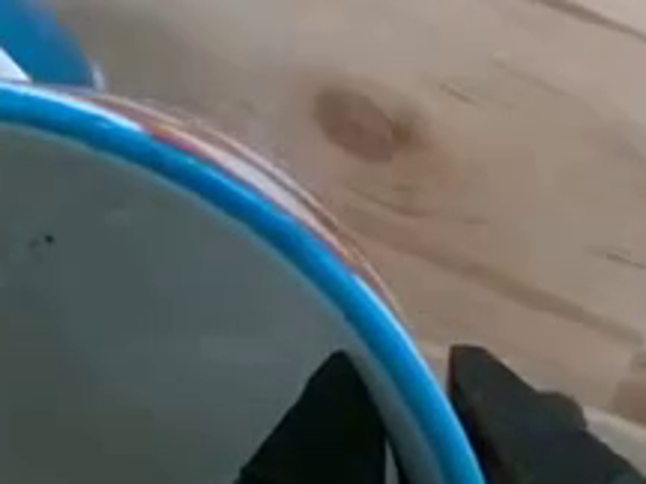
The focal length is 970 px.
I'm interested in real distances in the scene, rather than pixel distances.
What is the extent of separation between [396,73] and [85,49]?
9.7cm

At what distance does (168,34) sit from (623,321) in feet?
0.527

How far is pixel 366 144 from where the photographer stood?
29.2 cm

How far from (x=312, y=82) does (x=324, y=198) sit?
0.115ft

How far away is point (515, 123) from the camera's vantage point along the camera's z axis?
0.284m

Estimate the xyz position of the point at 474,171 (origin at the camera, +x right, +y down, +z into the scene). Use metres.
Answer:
(0.044, -0.021, 0.288)

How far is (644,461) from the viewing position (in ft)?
0.954

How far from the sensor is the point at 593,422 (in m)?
0.291

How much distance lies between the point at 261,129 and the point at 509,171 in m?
0.075

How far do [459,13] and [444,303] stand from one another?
8.6 cm

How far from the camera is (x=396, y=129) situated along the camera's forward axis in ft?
0.951

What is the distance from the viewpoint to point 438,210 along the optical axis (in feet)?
0.954

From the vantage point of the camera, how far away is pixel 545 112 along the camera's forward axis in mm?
283

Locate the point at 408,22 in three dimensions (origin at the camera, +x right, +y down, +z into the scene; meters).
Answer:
(0.025, -0.064, 0.285)

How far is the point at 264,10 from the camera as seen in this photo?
0.955ft

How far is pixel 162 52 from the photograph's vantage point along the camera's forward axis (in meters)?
0.297

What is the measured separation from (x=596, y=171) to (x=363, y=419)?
21.3 cm

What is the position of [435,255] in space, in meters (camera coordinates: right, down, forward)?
(0.033, 0.004, 0.293)
